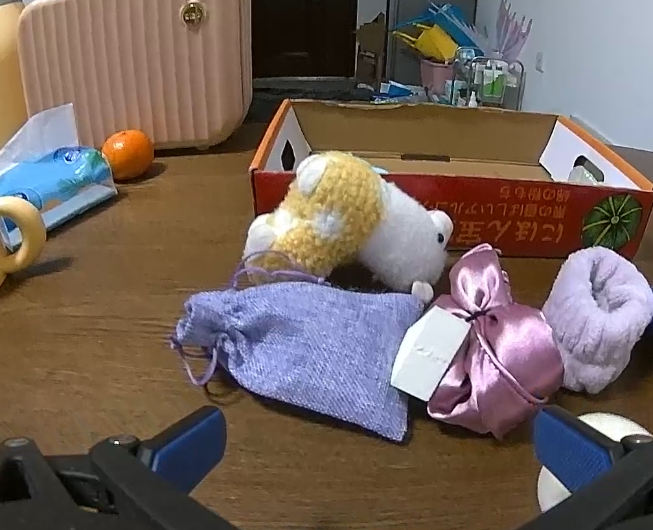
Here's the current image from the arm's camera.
Where in the image do you see the pink satin bag, and how far from the camera (in inches)? Not visible? Then just say 'unknown'.

x=489, y=352, 8.4 inches

The lilac drawstring pouch at x=308, y=352 or the spot at pixel x=299, y=239, which one's closer? Not visible? Then just say 'unknown'.

The lilac drawstring pouch at x=308, y=352, by the look of it.

How far away does the yellow-white plush toy at x=346, y=222 sit from the point where this was shot (inches)? Not visible? Then just say 'unknown'.

Its depth is about 11.2 inches.

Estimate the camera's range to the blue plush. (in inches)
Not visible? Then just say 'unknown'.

unknown

At which pixel can you see the lilac fluffy headband, and how far away, in inches? Not visible? Then just say 'unknown'.

x=599, y=313, 8.9 inches

I want to know how far the spot at pixel x=560, y=11 is from the camera. (in inches)

59.0 inches, roughly.

